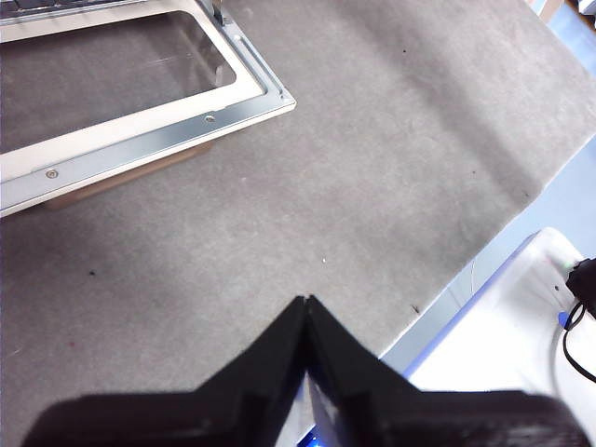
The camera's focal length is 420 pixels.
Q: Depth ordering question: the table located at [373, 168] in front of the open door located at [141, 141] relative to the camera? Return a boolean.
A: false
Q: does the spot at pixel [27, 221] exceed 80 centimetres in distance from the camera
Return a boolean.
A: false
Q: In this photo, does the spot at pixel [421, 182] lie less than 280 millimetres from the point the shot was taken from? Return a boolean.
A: false
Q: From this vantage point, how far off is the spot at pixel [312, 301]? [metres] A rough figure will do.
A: 0.13 metres.
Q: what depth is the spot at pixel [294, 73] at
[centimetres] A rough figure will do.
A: It's about 47 centimetres away.
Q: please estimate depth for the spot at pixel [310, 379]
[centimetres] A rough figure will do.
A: It's about 11 centimetres away.
